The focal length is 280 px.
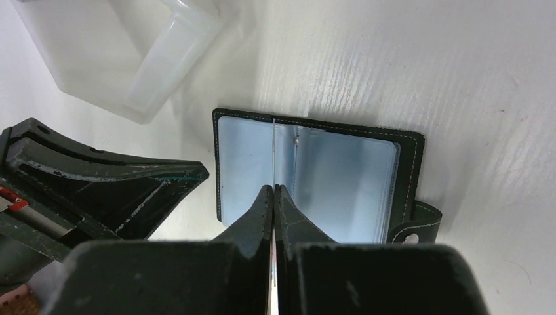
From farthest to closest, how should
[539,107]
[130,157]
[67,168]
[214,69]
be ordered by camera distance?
[214,69] → [130,157] → [67,168] → [539,107]

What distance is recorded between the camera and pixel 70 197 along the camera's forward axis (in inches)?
6.64

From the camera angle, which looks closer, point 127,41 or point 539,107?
point 539,107

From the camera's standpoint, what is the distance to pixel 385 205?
0.579 feet

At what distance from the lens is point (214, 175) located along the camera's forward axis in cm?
26.1

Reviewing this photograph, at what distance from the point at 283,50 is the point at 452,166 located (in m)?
0.127

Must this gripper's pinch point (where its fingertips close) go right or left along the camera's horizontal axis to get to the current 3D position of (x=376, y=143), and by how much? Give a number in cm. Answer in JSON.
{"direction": "right", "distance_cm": 6.2}

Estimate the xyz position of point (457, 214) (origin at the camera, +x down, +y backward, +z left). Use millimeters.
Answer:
(32, -160, -103)

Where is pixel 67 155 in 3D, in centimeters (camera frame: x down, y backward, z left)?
(-0.2, -17.1, 12.7)

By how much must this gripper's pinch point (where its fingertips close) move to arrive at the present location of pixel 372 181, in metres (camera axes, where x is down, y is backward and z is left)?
(-0.002, -0.028, -0.062)

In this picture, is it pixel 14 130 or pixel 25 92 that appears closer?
pixel 14 130

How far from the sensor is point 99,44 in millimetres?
242

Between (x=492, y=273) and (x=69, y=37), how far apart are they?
0.337 m

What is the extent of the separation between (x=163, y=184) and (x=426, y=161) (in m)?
0.180

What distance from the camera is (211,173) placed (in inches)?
10.28

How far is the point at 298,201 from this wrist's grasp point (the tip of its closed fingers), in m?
0.065

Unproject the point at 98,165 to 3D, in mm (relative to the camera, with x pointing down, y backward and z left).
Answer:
(4, -183, 115)

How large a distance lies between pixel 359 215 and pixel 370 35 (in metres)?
0.111

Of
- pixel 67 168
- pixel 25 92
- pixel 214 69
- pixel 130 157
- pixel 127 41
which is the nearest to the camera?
pixel 67 168

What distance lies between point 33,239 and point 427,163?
224mm

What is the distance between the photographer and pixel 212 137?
25.1 cm

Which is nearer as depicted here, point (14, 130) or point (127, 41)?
point (14, 130)

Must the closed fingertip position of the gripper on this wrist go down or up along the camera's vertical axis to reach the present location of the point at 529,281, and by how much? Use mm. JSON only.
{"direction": "down", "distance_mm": 49}

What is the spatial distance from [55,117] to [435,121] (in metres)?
0.490

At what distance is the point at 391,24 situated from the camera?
15.5 centimetres

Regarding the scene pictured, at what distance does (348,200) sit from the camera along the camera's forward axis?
0.189m

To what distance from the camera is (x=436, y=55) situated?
14.7cm
